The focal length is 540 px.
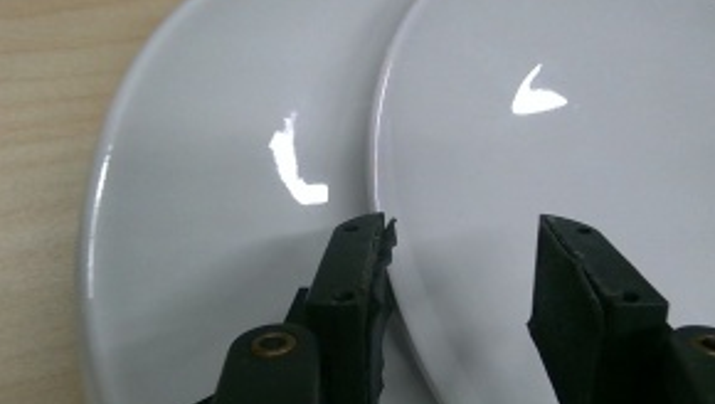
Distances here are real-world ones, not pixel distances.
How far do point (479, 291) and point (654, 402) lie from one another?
49mm

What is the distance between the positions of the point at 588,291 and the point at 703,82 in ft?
0.500

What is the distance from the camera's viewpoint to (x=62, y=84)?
12.9cm

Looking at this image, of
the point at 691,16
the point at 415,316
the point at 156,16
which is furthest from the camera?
the point at 691,16

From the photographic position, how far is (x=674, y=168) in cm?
16.6

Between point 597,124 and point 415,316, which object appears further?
point 597,124

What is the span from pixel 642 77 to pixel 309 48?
115 mm

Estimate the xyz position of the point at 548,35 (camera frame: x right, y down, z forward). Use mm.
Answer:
(62, -54, 170)

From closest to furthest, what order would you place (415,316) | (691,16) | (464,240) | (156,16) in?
(415,316)
(464,240)
(156,16)
(691,16)

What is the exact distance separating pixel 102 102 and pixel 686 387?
129 mm

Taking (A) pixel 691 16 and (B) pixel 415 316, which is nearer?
(B) pixel 415 316

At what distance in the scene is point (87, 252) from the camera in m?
0.098

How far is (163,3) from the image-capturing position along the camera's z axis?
15.1 centimetres

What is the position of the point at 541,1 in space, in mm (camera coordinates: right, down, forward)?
(59, -65, 170)

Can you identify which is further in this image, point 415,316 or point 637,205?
point 637,205

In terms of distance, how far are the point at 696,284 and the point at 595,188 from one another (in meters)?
0.042

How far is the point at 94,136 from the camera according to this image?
0.413ft

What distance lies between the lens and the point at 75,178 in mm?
120

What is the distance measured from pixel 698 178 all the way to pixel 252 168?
0.143 metres

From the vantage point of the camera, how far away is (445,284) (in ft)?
0.363

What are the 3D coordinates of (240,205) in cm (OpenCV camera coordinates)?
(-2.5, 0.1, 11.9)

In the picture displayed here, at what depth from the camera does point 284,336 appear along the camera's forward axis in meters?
0.071

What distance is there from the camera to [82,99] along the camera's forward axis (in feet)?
0.424
